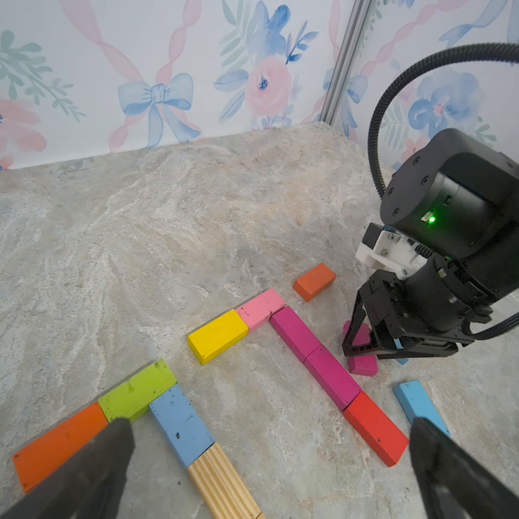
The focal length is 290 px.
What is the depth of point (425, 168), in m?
0.193
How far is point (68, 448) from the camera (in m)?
0.226
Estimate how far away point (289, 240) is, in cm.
46.5
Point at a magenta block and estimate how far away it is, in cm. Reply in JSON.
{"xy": [322, 364], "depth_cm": 31.8}
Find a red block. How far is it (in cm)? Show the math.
Position in the image: (366, 417)
Edge pixels: (365, 440), (389, 418)
Apparent size = sqrt((389 - 365)^2 + (440 - 418)^2) = 33 px
Real size ≈ 3.2 cm
Distance = focal length * real size / apparent size = 290 * 3.2 / 33 = 28.1 cm
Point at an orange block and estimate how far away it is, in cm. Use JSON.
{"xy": [43, 456], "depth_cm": 21.9}
